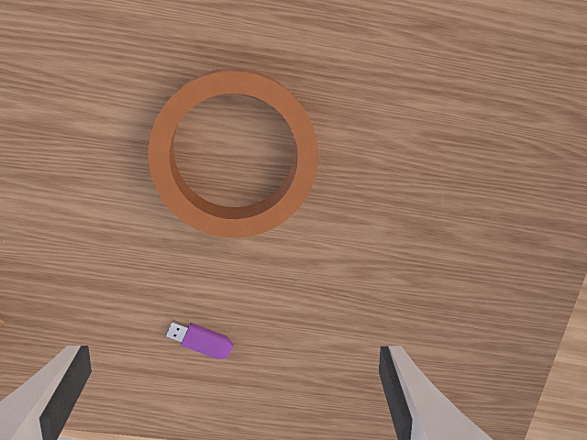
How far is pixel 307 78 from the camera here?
35.2 centimetres

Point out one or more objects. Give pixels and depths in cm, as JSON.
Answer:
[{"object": "USB stick", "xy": [200, 339], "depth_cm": 39.6}]

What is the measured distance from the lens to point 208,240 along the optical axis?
0.38 metres

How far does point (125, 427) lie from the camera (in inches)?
16.68

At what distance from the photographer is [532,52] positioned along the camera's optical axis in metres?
0.36

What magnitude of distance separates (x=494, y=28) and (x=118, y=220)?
26.2 cm

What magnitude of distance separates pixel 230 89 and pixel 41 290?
7.44 inches

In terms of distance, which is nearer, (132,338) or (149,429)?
(132,338)

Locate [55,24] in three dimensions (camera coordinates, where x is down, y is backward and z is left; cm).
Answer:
(-11.4, -32.9, 13.8)

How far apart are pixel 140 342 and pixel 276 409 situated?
0.370 ft

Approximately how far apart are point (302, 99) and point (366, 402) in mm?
230

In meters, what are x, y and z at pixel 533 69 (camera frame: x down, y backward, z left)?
(-0.093, -0.363, -0.147)

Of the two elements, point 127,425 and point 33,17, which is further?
point 127,425

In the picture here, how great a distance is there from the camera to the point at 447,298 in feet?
1.35

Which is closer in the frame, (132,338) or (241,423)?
(132,338)

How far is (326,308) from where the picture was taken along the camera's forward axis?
40.5 centimetres

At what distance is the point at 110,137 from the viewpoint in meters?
0.35

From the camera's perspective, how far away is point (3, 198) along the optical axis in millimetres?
360
